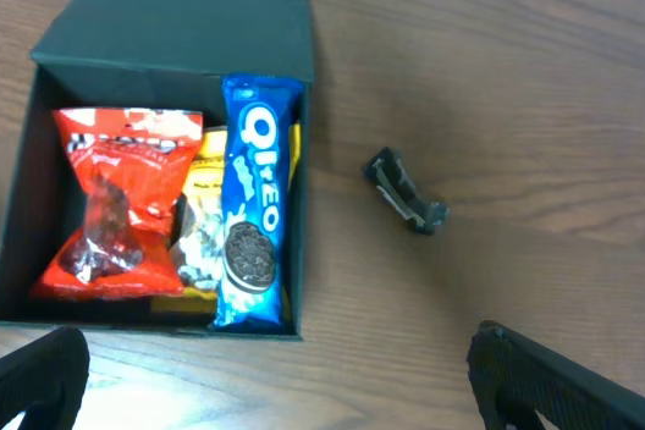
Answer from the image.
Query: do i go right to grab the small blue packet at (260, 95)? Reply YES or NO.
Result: NO
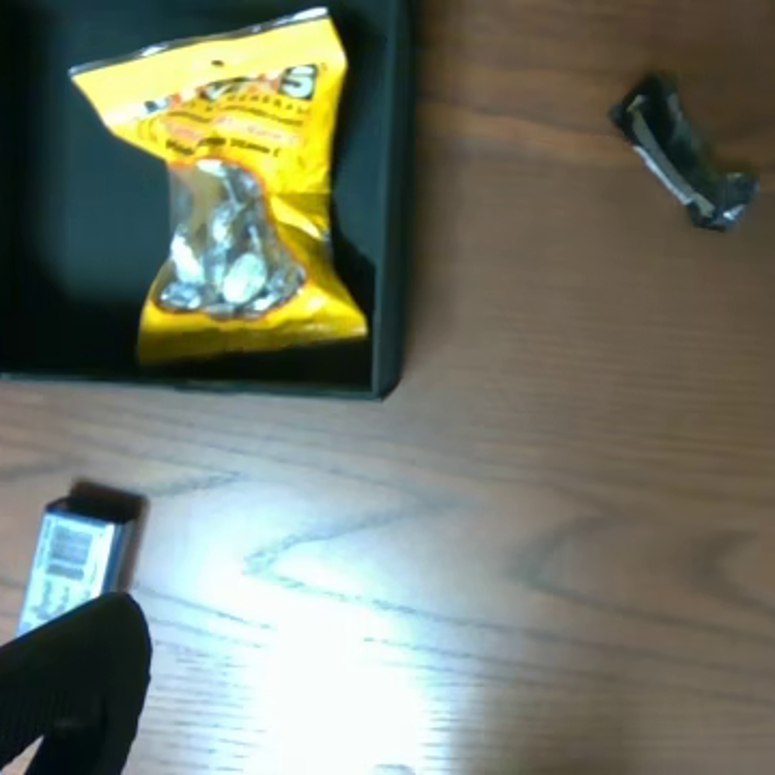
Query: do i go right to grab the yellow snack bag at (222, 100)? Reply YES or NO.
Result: NO
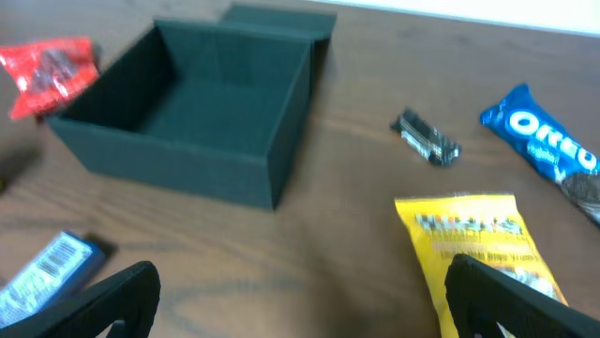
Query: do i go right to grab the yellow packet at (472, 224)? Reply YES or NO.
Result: YES
